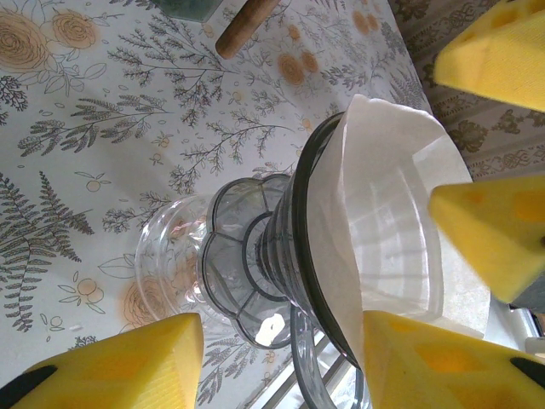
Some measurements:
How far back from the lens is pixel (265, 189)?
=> Somewhere near 7.4 in.
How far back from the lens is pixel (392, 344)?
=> Somewhere near 2.7 in.
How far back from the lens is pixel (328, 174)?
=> Somewhere near 3.9 in.
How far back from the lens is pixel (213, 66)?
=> Somewhere near 12.3 in.
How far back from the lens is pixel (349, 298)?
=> Somewhere near 3.6 in.
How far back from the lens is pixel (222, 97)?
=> Somewhere near 12.3 in.
